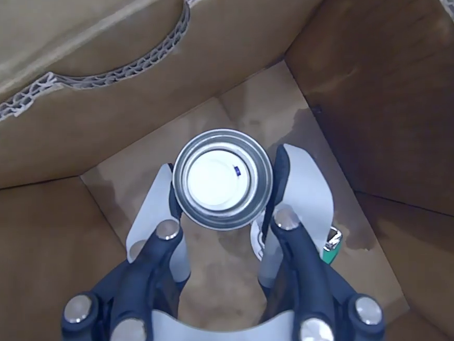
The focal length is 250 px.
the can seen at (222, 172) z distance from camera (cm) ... 10.4
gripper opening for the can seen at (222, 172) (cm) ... 4.0
